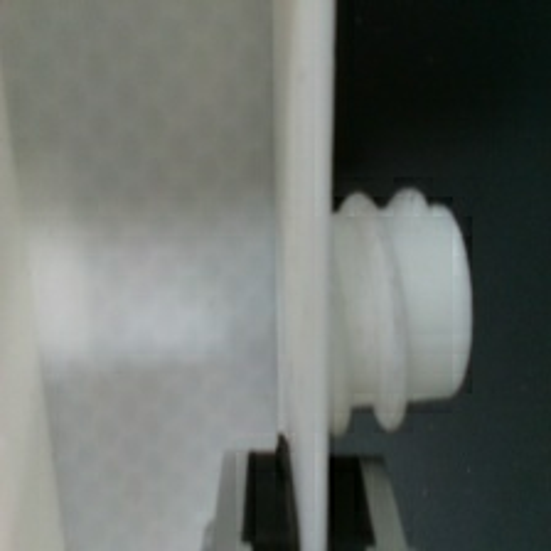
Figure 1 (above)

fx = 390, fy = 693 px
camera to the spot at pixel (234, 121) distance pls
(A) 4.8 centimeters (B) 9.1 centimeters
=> (B)
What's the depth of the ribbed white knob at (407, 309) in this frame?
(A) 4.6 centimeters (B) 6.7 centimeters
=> (B)
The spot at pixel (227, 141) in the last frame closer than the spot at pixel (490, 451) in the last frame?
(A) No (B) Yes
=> (B)
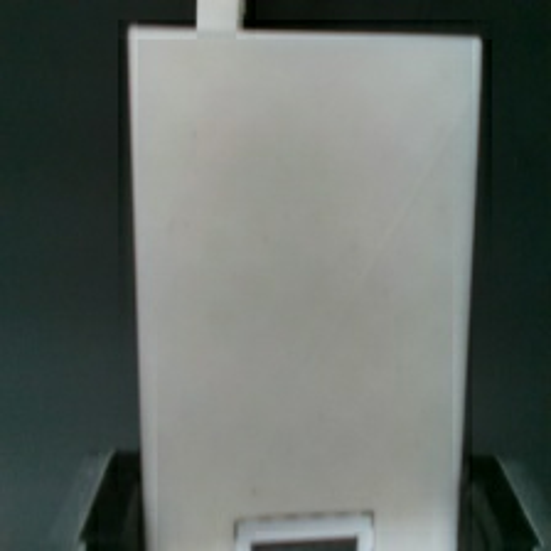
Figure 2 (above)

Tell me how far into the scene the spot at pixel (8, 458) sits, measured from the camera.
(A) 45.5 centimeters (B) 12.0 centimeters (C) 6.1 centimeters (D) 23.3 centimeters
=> (D)
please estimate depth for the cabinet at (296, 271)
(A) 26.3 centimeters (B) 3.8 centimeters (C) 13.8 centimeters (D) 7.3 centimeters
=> (D)
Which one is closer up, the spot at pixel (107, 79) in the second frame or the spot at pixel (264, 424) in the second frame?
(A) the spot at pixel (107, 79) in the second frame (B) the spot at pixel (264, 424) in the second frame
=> (B)
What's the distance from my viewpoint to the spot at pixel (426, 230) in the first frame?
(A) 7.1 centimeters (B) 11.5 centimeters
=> (A)
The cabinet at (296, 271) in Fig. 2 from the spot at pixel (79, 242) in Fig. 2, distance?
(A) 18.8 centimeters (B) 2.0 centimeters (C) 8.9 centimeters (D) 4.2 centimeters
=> (A)
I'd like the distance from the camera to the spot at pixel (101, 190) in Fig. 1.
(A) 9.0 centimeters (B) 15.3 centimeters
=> (A)
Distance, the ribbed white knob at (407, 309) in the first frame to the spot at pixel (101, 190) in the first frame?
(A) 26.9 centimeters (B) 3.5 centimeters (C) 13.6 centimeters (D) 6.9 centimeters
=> (D)
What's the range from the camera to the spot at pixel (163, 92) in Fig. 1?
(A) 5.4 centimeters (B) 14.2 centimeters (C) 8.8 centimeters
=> (C)
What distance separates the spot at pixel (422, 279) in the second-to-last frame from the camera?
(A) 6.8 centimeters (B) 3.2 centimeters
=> (A)
